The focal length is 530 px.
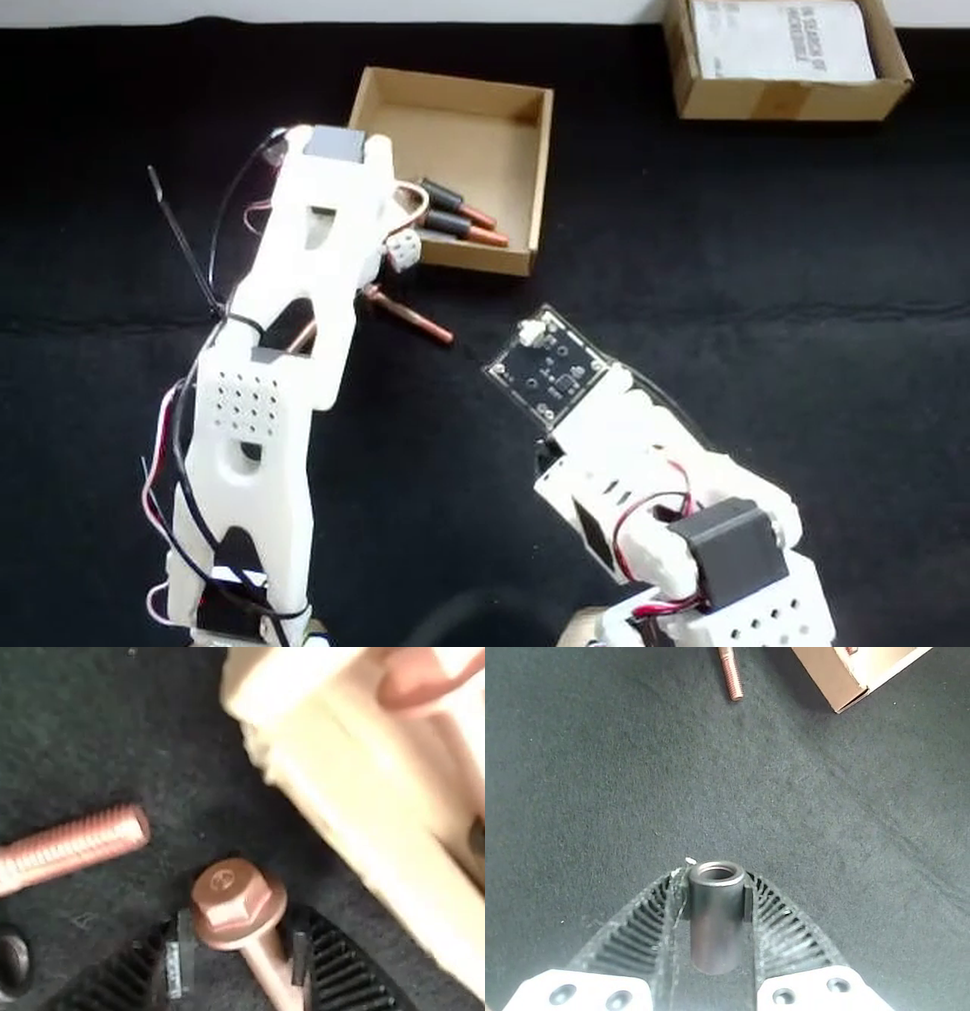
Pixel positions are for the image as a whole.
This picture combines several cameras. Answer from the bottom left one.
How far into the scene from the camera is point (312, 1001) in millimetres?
96

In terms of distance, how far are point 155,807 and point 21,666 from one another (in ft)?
0.127

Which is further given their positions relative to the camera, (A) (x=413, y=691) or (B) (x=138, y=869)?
(B) (x=138, y=869)

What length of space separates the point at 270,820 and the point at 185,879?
2.5 centimetres

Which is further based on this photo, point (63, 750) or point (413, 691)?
point (63, 750)

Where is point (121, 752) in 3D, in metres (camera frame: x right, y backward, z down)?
(-0.026, -0.115, -0.016)

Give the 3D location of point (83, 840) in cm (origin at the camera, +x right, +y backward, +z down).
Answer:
(-3.4, -11.4, 0.3)

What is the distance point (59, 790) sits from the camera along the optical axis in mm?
119

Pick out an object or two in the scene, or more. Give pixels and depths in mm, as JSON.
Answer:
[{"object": "loose bolt", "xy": [46, 864], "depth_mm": 116}, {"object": "hex-headed bolt", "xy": [238, 905], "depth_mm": 112}]

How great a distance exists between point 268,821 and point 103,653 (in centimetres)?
4.9

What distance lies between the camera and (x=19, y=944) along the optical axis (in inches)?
5.21

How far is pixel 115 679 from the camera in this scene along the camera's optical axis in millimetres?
109

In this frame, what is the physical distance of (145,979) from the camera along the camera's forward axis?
0.342ft

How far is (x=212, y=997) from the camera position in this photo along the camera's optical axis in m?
0.142

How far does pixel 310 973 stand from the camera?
4.09 inches

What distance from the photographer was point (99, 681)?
11.0 centimetres

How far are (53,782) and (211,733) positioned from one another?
0.037 meters
